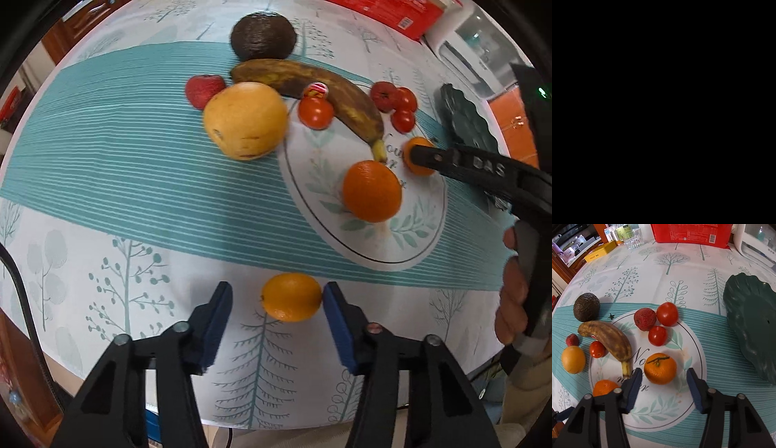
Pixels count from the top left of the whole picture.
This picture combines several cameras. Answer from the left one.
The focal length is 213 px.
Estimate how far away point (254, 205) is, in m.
0.14
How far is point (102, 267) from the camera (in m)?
0.12
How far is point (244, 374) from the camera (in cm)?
12.8
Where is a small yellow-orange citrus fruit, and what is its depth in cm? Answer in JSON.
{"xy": [292, 297], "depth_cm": 10.9}
